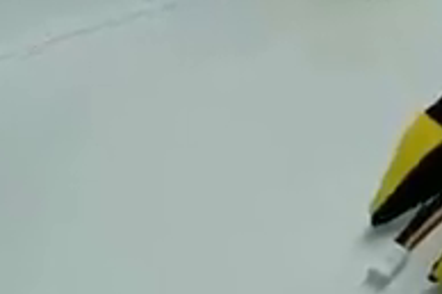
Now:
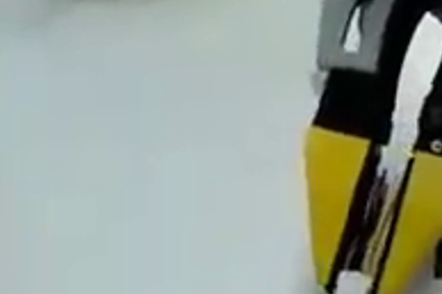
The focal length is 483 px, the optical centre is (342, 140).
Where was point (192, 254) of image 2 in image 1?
[284, 202]
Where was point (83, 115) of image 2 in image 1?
[212, 60]
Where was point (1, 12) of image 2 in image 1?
out of view
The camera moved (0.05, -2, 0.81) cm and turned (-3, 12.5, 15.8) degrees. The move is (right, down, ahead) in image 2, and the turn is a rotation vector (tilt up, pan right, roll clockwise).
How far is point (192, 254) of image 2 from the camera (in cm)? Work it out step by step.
In image 1: (284, 202)
Lens distortion: too large to triangulate
Estimated depth ≈ 19.8 cm
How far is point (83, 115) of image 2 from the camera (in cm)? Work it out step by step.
In image 1: (212, 60)
Lens distortion: too large to triangulate
Estimated depth ≈ 30.3 cm
